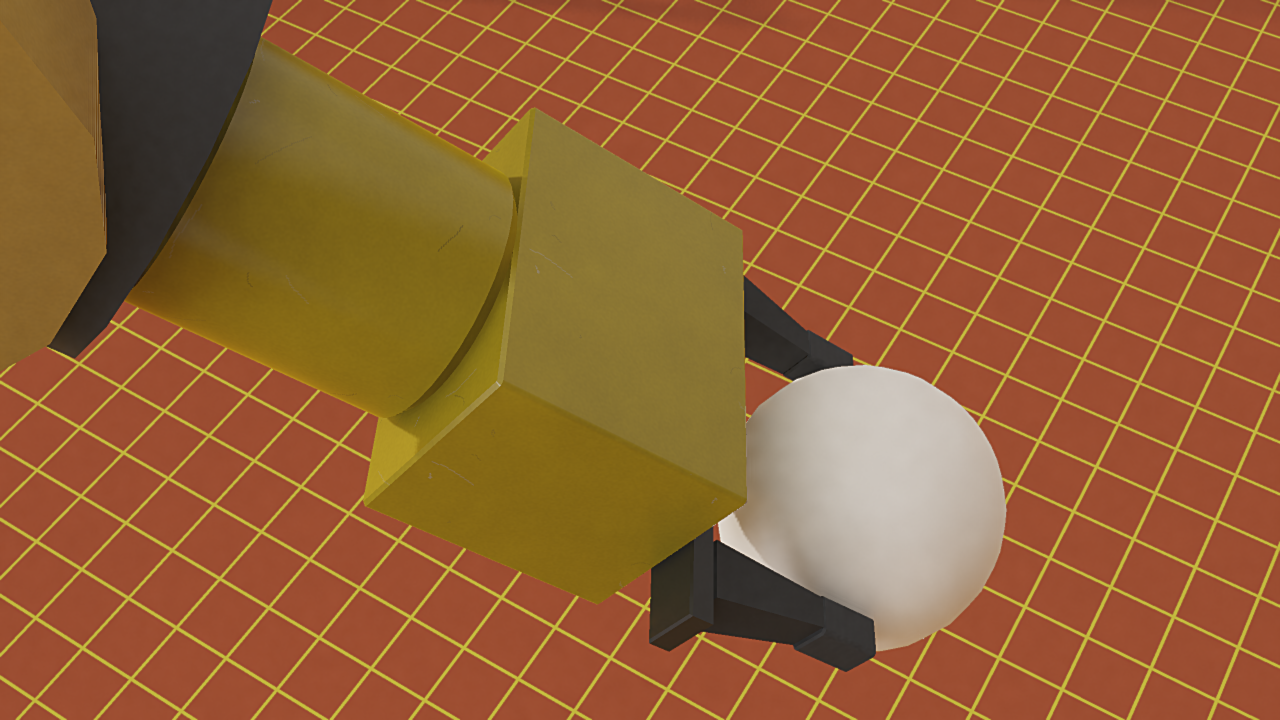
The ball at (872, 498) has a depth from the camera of 319 mm.
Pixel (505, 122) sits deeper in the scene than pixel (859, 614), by 413 mm.
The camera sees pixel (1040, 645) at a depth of 558 mm.
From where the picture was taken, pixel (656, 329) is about 297 mm away.
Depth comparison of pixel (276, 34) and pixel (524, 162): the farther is pixel (276, 34).
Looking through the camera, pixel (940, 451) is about 325 mm away.
